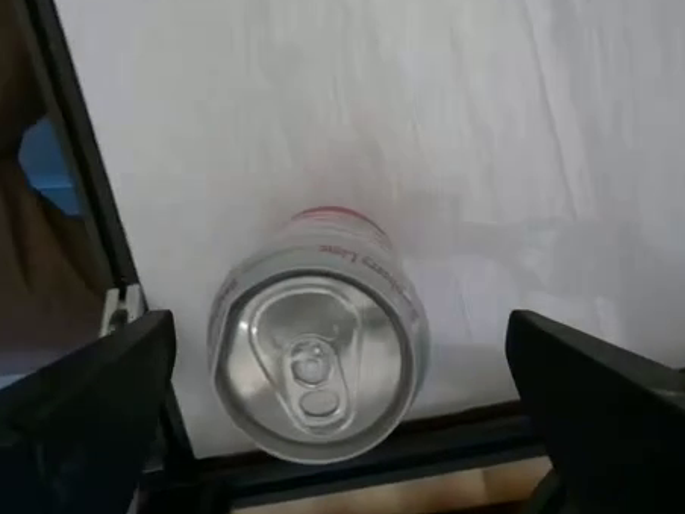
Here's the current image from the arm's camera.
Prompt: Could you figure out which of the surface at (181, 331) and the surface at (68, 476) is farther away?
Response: the surface at (181, 331)

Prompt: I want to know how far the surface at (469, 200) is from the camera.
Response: 246 millimetres

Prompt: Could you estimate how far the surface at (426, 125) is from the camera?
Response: 240 millimetres

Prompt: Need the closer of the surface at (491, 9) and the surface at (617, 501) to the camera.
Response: the surface at (617, 501)

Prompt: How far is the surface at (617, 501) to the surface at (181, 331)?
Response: 226 millimetres

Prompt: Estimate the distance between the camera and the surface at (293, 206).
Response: 250 millimetres

